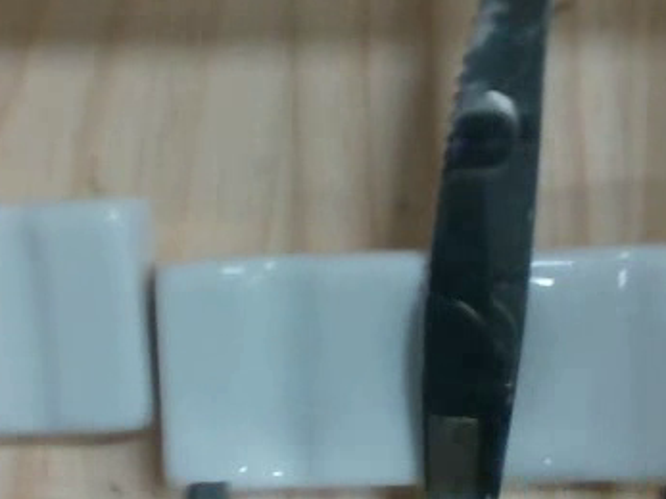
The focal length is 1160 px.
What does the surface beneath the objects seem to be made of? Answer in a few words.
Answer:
Light-coloured wood
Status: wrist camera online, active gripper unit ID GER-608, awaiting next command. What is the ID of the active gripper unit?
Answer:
The active gripper unit's ID is GER-608.
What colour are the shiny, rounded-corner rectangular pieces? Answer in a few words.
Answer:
They are white
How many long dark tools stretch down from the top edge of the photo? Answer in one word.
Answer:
One
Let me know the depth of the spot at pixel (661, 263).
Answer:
21.3 cm
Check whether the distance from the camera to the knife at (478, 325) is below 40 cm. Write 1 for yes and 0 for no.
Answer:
1
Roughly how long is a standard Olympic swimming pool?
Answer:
A standard Olympic swimming pool is 50 metres long.
